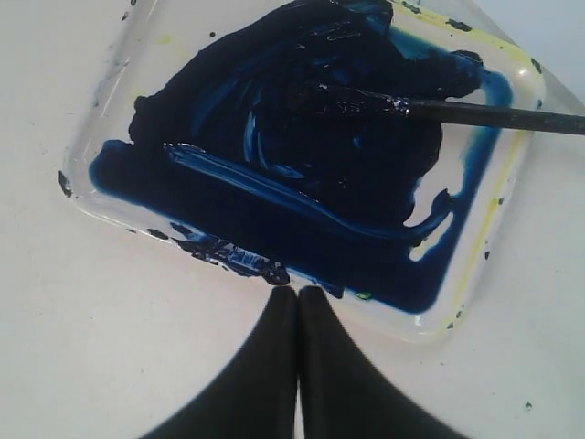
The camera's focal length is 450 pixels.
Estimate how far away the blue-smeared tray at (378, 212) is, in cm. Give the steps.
Physical size: about 25.8 cm
Opposite edges: (111, 73), (501, 212)
Size in pixels = sqrt((501 - 111)^2 + (212 - 73)^2) = 414 px
Depth = focal length * physical size / size in pixels = 450 * 25.8 / 414 = 28.0 cm
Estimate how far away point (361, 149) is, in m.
0.29
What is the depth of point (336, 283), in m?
0.28
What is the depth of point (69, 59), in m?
0.29
